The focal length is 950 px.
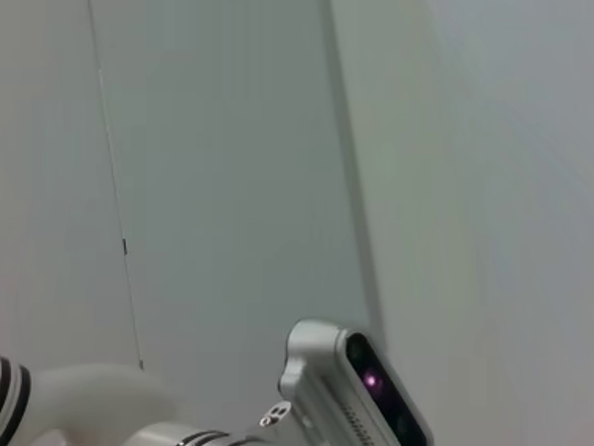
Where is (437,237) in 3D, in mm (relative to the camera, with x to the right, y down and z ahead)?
(177, 19, 1195)

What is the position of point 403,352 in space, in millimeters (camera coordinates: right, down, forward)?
(155, 189, 1400)

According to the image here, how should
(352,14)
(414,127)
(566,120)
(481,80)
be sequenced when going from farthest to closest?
(352,14) > (414,127) > (481,80) > (566,120)

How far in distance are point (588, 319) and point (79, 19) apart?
998 mm

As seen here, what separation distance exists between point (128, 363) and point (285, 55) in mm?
548

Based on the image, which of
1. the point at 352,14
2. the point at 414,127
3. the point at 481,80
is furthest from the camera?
the point at 352,14

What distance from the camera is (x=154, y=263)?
150.1cm

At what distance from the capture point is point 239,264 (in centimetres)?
150.6

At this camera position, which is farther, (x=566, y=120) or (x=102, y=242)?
(x=102, y=242)

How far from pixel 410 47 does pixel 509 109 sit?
31.8cm

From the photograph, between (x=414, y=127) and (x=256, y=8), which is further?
(x=256, y=8)

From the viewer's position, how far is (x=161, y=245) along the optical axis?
1.50 metres

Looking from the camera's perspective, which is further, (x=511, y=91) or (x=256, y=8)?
(x=256, y=8)

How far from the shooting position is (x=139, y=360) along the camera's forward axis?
148.9cm

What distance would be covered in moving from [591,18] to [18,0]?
103.2cm

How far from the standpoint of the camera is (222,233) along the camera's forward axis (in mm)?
1509

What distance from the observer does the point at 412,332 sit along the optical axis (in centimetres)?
134.4

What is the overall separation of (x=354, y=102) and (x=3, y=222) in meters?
0.58

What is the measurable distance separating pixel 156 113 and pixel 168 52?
0.336ft

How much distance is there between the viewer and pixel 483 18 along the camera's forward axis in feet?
3.11

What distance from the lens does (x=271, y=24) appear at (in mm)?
1540

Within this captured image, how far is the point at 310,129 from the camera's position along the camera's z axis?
5.012 ft

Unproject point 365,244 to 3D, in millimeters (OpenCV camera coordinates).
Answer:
(109, 34, 1509)
